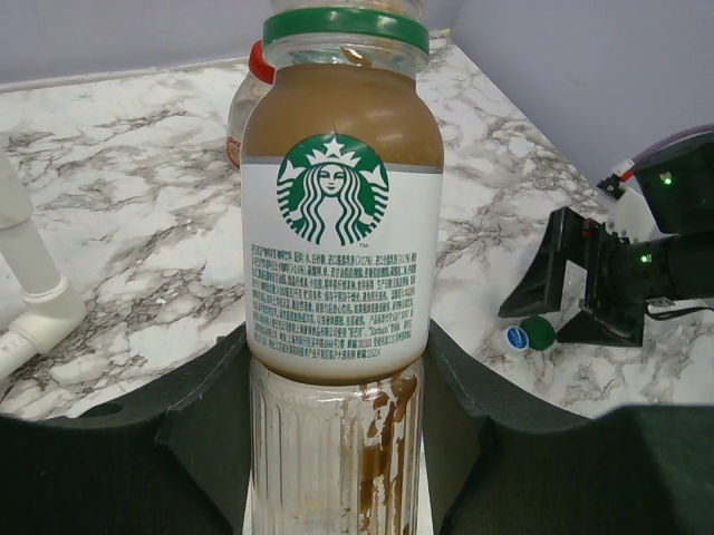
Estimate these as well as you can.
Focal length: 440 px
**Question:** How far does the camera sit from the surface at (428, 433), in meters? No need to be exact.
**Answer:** 0.12 meters.

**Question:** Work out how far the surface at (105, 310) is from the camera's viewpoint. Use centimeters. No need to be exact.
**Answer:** 38 centimeters.

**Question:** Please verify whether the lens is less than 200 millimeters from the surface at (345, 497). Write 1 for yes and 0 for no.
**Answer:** 1

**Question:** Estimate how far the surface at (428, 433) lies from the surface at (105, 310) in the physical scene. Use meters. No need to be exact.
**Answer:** 0.36 meters.

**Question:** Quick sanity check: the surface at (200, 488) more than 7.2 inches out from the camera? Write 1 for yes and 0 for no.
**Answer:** 0

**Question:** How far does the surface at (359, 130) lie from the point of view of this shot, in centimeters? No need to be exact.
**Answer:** 9 centimeters.

